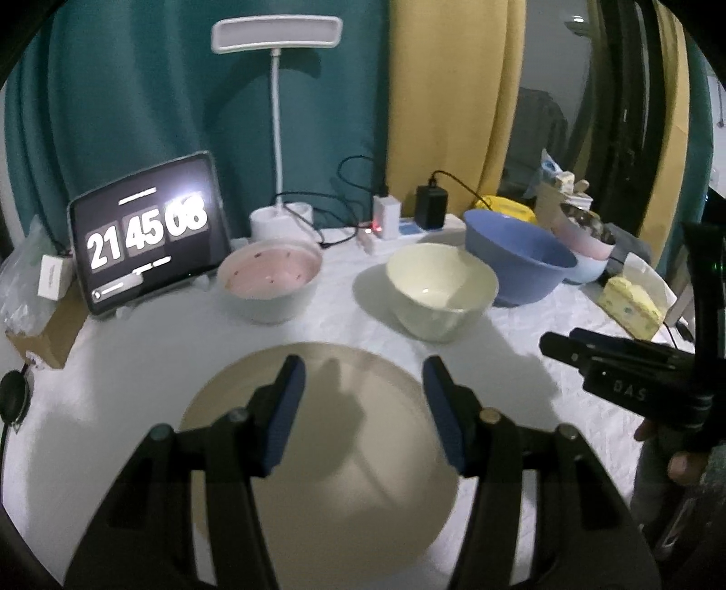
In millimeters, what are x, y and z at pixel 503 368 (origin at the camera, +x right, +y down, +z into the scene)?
(146, 77, 251)

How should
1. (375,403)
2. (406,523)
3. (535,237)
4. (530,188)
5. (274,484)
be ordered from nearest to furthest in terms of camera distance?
1. (406,523)
2. (274,484)
3. (375,403)
4. (535,237)
5. (530,188)

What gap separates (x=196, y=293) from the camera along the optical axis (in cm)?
32.8

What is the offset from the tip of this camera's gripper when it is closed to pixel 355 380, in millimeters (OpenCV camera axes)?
(-4, 38, 93)

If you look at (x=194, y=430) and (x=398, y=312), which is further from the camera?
(x=398, y=312)

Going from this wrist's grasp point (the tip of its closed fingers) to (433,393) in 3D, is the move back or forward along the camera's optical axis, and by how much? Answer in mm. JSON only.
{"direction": "back", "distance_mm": 29}

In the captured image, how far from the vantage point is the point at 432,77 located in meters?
0.303

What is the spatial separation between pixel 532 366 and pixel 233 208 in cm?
47.2

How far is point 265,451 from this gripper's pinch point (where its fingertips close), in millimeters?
70

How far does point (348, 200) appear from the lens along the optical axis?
1.462 ft

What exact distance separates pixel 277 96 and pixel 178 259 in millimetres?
251

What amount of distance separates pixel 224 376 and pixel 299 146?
318 millimetres

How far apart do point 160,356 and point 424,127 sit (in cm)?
46.4

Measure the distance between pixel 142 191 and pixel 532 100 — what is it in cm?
122.1

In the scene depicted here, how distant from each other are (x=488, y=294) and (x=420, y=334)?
0.081 meters

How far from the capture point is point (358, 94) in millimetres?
343

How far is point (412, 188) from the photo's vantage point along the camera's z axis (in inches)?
17.12

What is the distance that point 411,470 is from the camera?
0.536 feet

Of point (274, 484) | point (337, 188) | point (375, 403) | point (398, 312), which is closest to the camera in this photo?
point (274, 484)

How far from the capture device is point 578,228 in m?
0.298

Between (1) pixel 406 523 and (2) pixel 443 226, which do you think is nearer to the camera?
(1) pixel 406 523

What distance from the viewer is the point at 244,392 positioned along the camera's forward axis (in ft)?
0.661

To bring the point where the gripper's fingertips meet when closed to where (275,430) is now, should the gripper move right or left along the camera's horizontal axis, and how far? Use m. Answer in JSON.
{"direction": "left", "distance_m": 0.026}

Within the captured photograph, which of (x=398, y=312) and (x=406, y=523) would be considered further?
(x=398, y=312)

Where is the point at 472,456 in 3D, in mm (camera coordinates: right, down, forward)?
(32, 47, 65)

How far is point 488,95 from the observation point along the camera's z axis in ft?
1.066

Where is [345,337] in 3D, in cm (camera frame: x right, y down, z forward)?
(-1.5, 4.7, 28.5)
